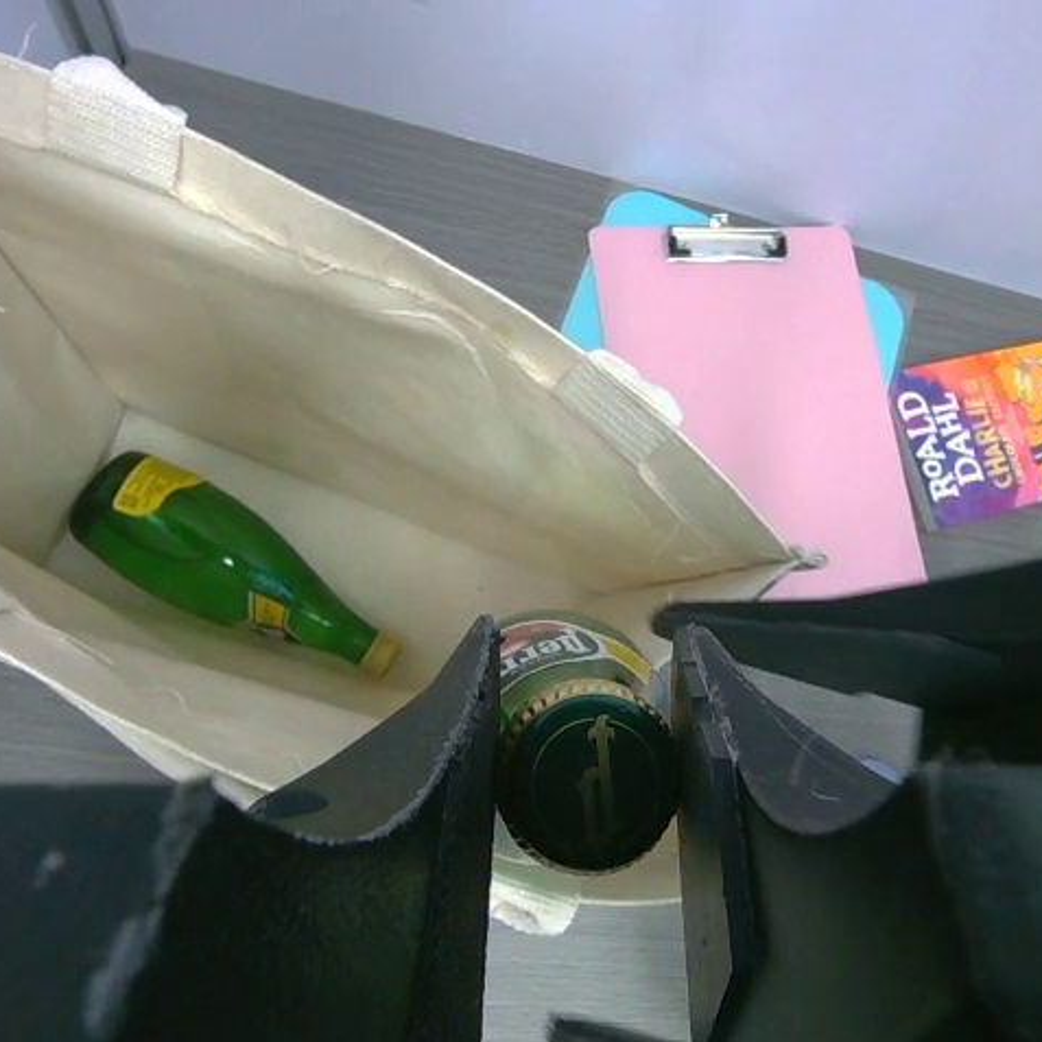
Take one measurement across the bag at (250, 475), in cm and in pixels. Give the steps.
Actual size ≈ 16.8 cm
Edges: (104, 723), (393, 234)
Size in pixels = √((393 - 104)² + (723 - 234)²) = 568 px
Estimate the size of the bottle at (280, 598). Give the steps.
Actual size ≈ 18.6 cm
Edges: (89, 483), (390, 664)
Size in pixels = √((390 - 89)² + (664 - 483)²) = 351 px
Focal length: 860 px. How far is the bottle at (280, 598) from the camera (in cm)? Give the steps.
Distance from the camera = focal length × actual size / size in pixels = 860 × 18.6 / 351 = 45.6 cm
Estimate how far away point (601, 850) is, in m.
0.119
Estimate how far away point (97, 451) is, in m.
0.469
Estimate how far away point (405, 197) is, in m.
0.610
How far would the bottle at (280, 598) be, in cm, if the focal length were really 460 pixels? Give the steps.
Distance from the camera = focal length × actual size / size in pixels = 460 × 18.6 / 351 = 24.4 cm
